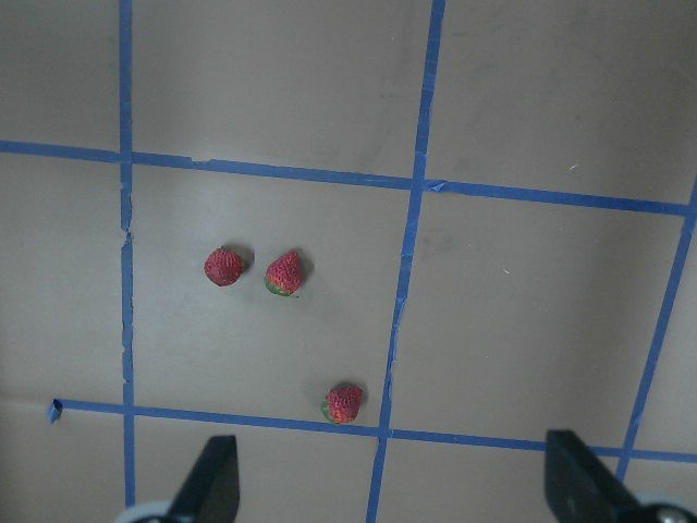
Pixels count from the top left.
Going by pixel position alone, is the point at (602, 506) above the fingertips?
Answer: No.
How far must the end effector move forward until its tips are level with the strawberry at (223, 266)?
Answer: 25.6 cm.
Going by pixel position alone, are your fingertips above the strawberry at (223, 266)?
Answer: No.
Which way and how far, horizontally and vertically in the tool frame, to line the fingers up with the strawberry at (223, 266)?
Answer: Left: 11.8 cm / up: 2.9 cm.
